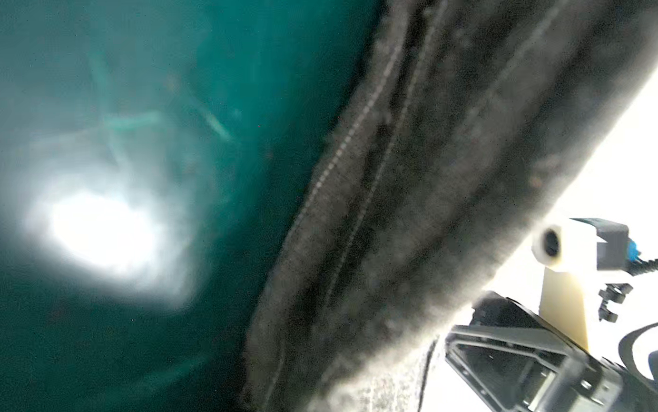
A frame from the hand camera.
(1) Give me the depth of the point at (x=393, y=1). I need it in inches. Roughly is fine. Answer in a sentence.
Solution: In camera coordinates, the point at (x=393, y=1) has a depth of 2 inches.
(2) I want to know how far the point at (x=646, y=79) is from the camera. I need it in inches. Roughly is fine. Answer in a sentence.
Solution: The distance between the camera and the point at (x=646, y=79) comes out to 2 inches.
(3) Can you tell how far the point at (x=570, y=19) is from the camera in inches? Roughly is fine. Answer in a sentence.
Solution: The distance between the lens and the point at (x=570, y=19) is 2 inches.
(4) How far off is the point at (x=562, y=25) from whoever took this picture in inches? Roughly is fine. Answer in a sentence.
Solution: The camera is separated from the point at (x=562, y=25) by 2 inches.
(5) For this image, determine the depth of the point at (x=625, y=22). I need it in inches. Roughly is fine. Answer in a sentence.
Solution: Relative to the camera, the point at (x=625, y=22) sits at a depth of 2 inches.
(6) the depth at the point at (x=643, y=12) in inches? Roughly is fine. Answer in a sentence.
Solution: From where the picture was taken, the point at (x=643, y=12) is about 2 inches away.
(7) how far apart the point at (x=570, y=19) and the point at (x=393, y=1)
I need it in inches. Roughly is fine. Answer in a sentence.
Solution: The straight-line distance between the point at (x=570, y=19) and the point at (x=393, y=1) is 1 inch.
